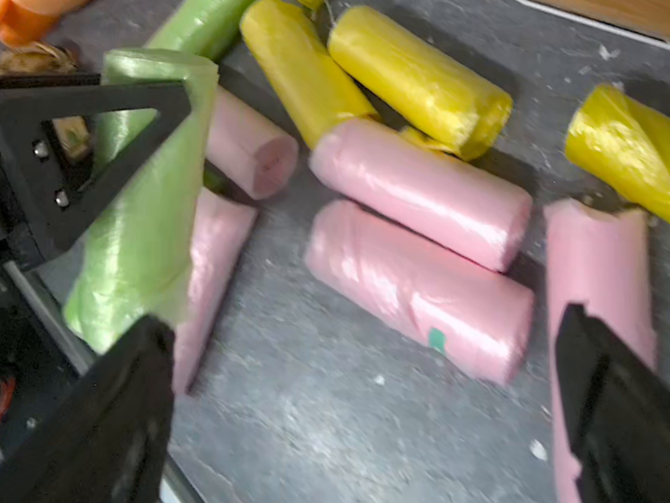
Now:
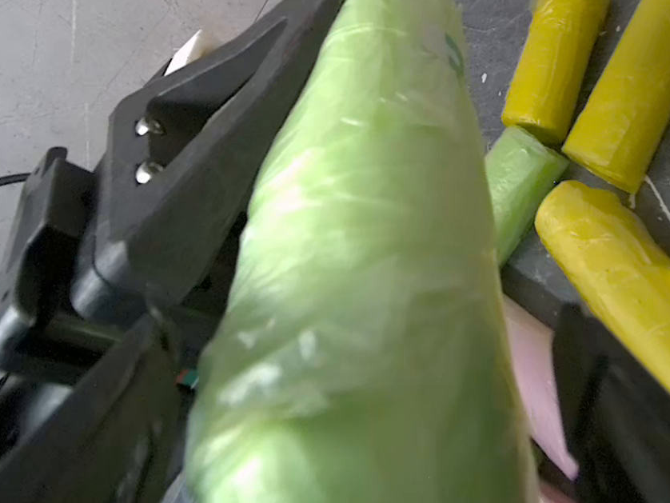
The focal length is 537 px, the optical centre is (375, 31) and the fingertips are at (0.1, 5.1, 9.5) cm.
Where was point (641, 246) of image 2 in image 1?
[309, 41]
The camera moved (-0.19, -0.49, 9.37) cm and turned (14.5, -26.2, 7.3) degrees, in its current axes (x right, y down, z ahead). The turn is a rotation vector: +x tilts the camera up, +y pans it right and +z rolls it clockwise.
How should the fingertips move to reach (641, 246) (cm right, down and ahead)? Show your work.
Same point in image 1: (309, 41)
Lens distortion: small, but non-square pixels can throw off triangulation
Depth by eye ≈ 30.4 cm
Right of the camera ≈ 15.1 cm
Down from the camera ≈ 11.4 cm
From the fingertips = (right, down, depth) - fingertips = (15.1, 11.4, 30.4) - (0.1, 5.1, 9.5) = (15.0, 6.3, 20.9) cm
Between the fingers? no
